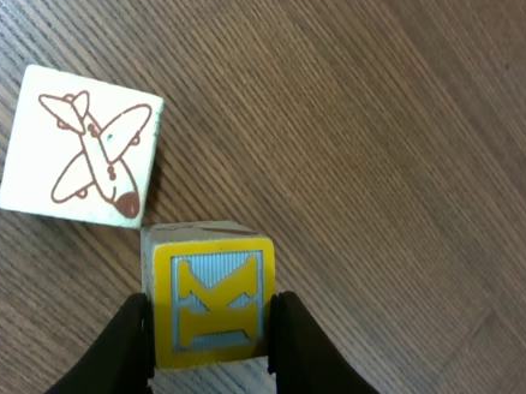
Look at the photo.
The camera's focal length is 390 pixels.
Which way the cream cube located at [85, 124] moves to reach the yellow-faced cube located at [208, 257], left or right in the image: right.
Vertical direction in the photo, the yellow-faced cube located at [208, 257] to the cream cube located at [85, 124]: up.
